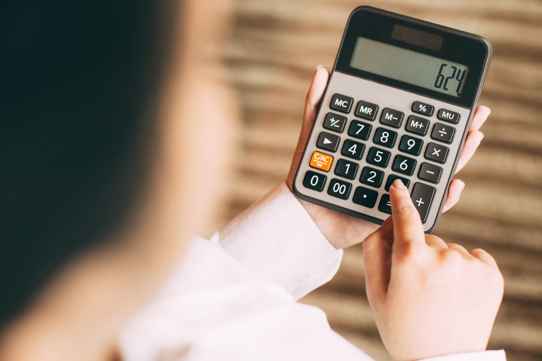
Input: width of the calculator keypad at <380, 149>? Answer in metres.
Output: 0.097
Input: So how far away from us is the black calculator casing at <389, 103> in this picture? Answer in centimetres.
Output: 41.6
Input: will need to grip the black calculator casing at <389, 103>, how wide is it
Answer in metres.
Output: 0.109
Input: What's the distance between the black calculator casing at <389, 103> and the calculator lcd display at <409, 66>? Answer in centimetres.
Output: 3.0
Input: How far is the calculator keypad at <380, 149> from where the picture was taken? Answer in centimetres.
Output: 41.5
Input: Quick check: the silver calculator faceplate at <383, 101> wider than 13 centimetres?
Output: nope
